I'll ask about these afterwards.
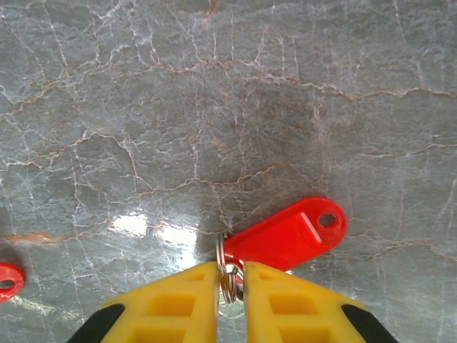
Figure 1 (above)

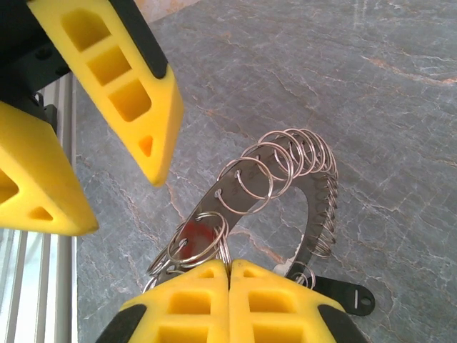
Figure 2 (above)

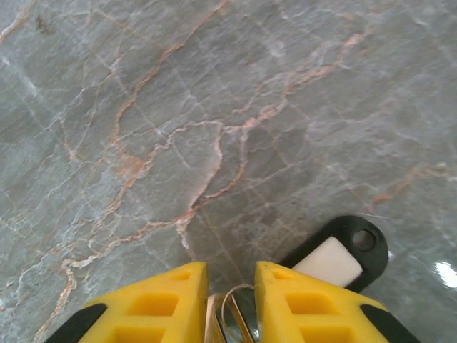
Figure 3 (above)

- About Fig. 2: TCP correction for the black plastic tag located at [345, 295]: right: 3.1in; down: 3.5in
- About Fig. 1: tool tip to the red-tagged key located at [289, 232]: 1.0in
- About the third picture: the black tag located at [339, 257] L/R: right
